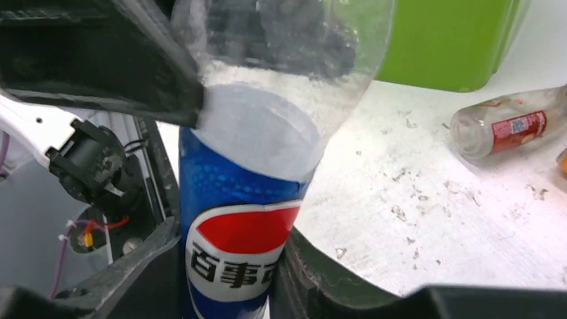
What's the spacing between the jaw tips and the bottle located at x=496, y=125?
34.5 cm away.
